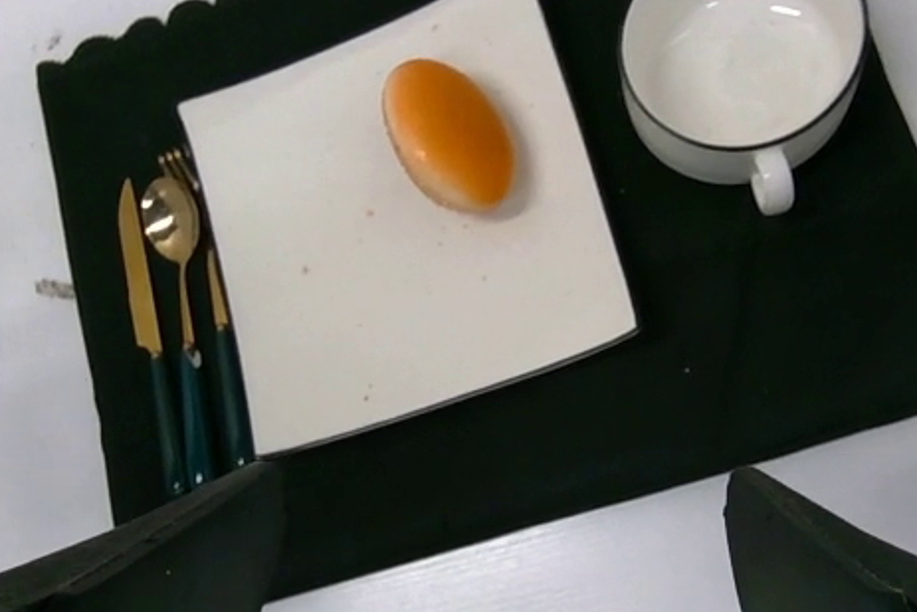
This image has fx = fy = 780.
If the ratio of the length of the white square plate near (387, 306) to the length of the round bun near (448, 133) were reported as less than 1, would that be an error?
Answer:
yes
Would the white square plate near (387, 306) fit inside a box that only just holds the round bun?
Answer:
no
